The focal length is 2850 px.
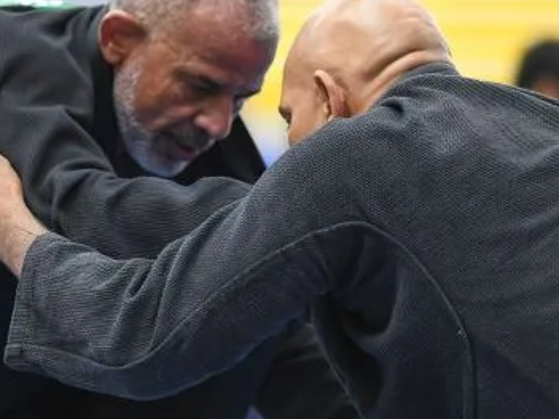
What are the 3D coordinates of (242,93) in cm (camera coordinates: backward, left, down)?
(-480, 6, -20)

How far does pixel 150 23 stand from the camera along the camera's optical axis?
4.75m

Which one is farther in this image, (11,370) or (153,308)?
(11,370)

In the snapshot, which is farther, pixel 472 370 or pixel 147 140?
pixel 147 140

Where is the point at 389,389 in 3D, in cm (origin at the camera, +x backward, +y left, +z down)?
(-365, -14, 23)

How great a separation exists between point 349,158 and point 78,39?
1.36 meters

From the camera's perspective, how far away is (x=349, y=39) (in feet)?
13.0

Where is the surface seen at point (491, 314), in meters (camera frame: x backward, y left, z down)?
(-3.44, -0.26, 0.13)

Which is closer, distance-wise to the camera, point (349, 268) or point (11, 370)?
point (349, 268)

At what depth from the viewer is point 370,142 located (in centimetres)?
353

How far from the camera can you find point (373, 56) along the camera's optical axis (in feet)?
12.9

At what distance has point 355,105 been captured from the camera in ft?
12.8

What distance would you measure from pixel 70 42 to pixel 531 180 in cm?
142

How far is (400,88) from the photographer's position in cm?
377

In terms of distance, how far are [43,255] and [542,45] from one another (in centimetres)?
451

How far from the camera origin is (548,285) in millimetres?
3429

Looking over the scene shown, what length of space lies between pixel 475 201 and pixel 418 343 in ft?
0.63

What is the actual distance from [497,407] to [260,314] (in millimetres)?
330

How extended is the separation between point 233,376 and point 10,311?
0.46 meters

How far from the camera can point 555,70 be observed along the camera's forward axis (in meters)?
8.07

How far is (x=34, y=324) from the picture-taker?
3.85 metres
